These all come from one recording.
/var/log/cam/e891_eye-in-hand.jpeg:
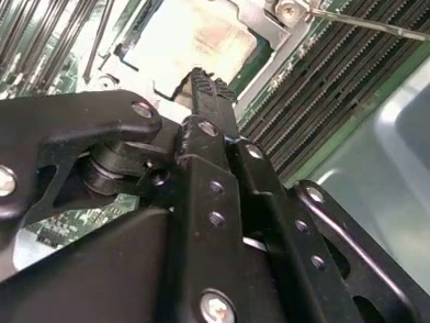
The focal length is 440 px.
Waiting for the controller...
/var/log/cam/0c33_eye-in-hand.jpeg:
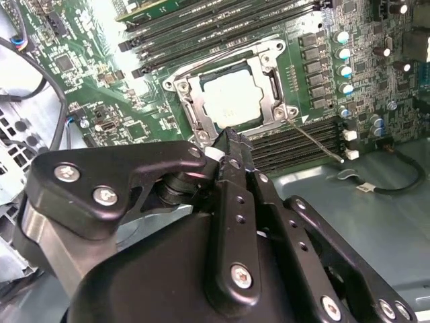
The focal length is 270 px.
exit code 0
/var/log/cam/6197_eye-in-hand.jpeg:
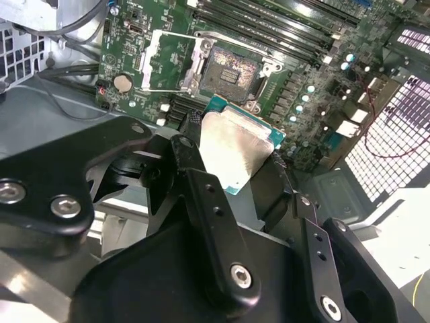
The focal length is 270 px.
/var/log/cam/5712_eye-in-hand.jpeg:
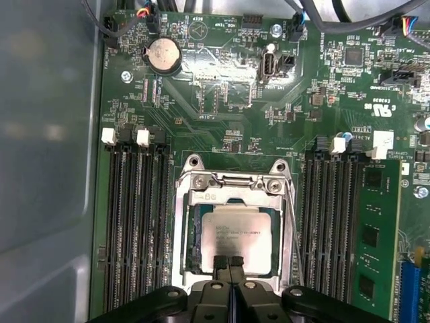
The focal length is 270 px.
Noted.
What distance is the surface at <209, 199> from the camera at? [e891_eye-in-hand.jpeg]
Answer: about 89 millimeters
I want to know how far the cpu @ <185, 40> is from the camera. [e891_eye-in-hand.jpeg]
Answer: about 176 millimeters
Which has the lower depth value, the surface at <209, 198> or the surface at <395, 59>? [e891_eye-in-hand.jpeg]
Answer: the surface at <209, 198>
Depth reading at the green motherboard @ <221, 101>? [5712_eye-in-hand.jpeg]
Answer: about 172 millimeters
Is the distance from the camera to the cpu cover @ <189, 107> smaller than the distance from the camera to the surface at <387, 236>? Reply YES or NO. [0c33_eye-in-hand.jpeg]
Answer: NO
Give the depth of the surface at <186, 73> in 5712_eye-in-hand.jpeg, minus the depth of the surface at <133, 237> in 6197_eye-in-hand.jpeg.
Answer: -218 millimeters
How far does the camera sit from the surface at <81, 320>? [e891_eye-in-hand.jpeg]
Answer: about 59 millimeters
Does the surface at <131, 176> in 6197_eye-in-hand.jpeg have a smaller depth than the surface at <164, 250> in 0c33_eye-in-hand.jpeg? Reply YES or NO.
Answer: NO
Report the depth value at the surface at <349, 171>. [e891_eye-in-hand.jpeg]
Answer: about 212 millimeters
